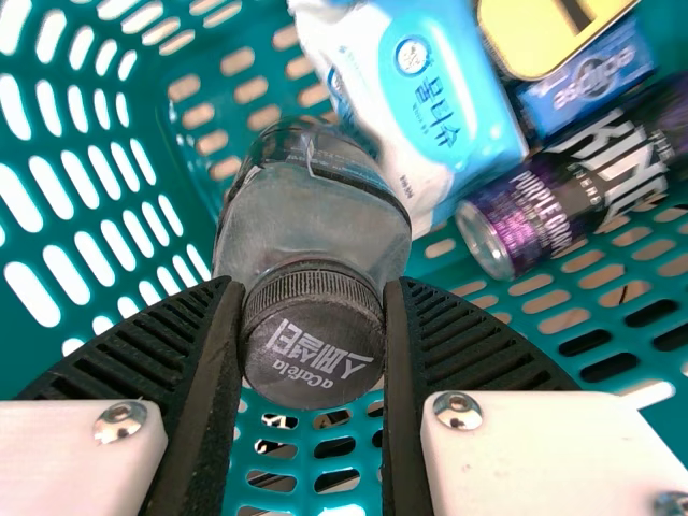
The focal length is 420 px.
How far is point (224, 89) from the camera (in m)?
0.26
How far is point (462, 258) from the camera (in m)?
0.29
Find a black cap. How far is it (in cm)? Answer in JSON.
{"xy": [312, 348], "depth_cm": 10.9}
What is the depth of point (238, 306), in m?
0.11
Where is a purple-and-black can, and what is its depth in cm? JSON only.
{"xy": [607, 167], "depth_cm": 22.1}
